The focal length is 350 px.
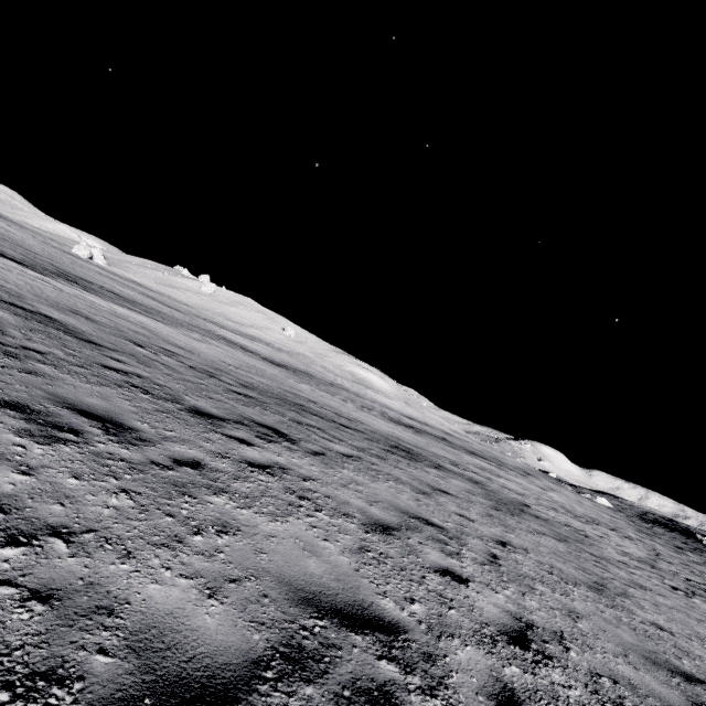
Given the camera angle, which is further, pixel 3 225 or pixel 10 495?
pixel 3 225

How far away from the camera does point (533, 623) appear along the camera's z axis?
4.65 m

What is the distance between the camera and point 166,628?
2189mm

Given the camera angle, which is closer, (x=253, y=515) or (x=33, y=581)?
(x=33, y=581)

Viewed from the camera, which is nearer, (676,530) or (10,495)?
(10,495)

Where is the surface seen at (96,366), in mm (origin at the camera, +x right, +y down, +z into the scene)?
(-5094, 274, 7012)

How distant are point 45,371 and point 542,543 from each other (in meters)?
12.1

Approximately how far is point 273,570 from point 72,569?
1570mm

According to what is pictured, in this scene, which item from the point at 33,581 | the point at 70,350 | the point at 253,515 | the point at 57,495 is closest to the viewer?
the point at 33,581

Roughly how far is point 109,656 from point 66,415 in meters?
3.52

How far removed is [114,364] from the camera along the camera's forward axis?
777cm

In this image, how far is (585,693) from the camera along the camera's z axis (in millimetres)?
3615

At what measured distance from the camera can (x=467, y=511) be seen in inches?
374

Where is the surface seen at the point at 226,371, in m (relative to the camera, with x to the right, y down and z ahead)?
(-5.27, 0.76, 14.73)

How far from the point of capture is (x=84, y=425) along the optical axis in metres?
4.37

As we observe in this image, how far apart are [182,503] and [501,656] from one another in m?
3.60

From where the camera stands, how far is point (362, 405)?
1312 inches

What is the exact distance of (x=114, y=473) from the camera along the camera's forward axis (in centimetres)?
362

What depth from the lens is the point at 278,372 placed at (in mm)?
26516

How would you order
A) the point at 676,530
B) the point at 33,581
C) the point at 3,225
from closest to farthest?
the point at 33,581, the point at 3,225, the point at 676,530

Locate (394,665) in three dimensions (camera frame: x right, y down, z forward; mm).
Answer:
(326, 2464, 2781)

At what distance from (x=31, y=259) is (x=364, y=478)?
2955cm

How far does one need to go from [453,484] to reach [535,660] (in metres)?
9.21
